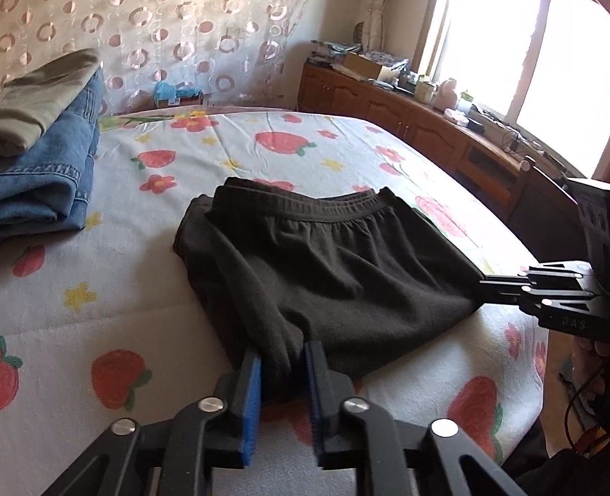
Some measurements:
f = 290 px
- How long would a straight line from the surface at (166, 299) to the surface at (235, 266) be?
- 5.1 centimetres
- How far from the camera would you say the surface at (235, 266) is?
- 12.8 centimetres
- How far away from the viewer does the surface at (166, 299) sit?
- 14.5 centimetres
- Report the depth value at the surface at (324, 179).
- 28.6 centimetres
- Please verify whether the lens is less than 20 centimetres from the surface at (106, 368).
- yes
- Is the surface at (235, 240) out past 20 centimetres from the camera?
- no
